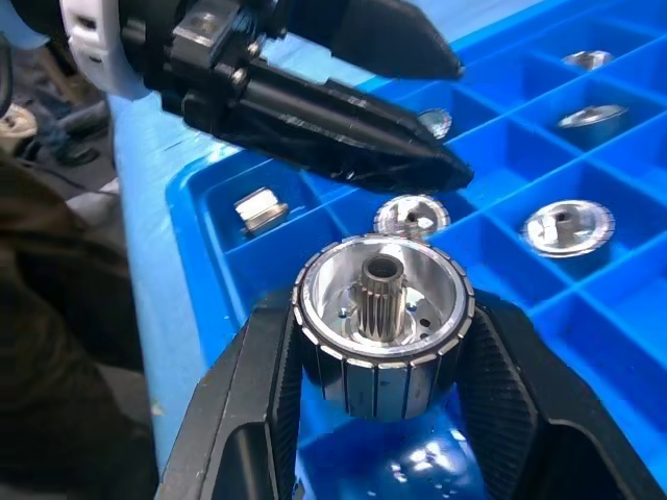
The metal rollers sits 8.2 cm from the camera.
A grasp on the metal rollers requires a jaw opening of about 3.4 cm.
